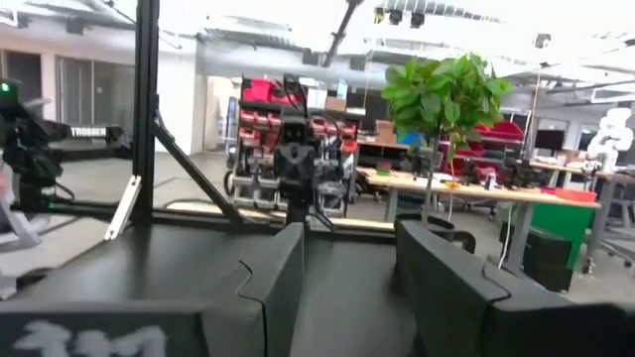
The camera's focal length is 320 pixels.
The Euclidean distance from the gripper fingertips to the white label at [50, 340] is 84 millimetres.
